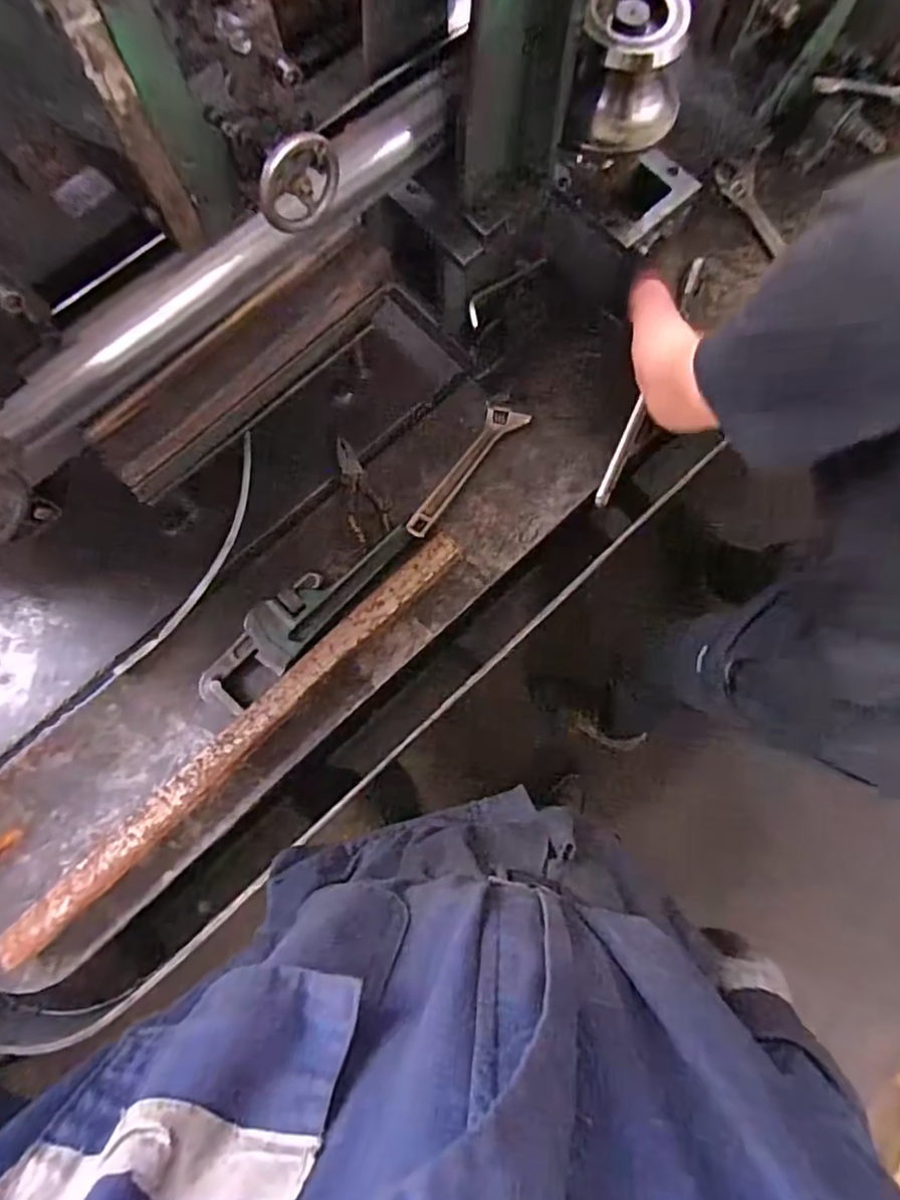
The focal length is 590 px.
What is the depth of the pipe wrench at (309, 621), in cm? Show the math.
Edge pixels: (215, 706), (402, 525)
Physical size parallel to the image plane ≈ 38.9 cm
Apparent size = √((402 − 215)² + (706 − 525)²) = 260 px
Depth = focal length × physical size / apparent size = 590 × 38.9 / 260 = 88.3 cm
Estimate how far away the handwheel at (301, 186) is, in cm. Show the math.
Edge pixels: (299, 132), (299, 232)
Physical size parallel to the image plane ≈ 8.6 cm
Apparent size = 232 − 132 = 100 px
Depth = focal length × physical size / apparent size = 590 × 8.6 / 100 = 50.7 cm
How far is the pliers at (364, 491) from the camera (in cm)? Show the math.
Edge pixels: (336, 439), (388, 532)
Physical size parallel to the image plane ≈ 17.2 cm
Apparent size = √((388 − 336)² + (532 − 439)²) = 107 px
Depth = focal length × physical size / apparent size = 590 × 17.2 / 107 = 94.8 cm
